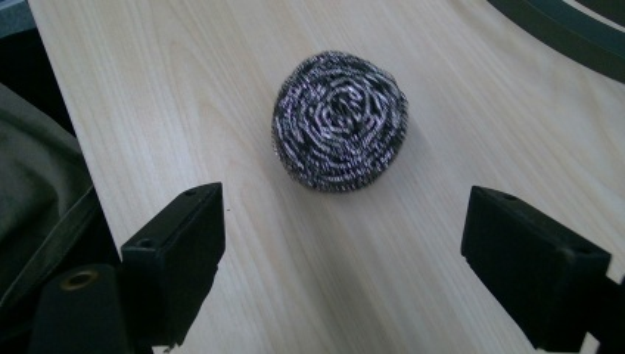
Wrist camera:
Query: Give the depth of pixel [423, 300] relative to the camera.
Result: approximately 0.151 m
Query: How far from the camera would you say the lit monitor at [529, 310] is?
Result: not in this picture
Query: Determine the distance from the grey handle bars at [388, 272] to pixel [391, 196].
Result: not in view
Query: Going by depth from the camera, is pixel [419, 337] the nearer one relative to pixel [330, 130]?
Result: no
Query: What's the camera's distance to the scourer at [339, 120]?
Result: approximately 0.128 m
